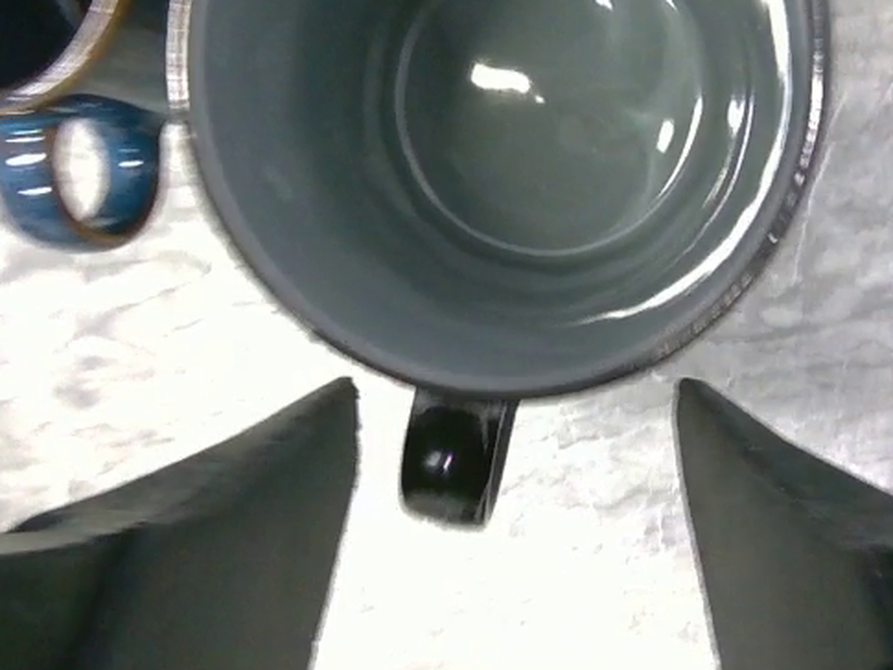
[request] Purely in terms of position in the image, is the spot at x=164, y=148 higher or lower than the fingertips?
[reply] higher
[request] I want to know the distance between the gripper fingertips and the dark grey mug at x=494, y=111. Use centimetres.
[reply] around 7.4 cm
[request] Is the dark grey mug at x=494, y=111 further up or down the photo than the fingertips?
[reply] up
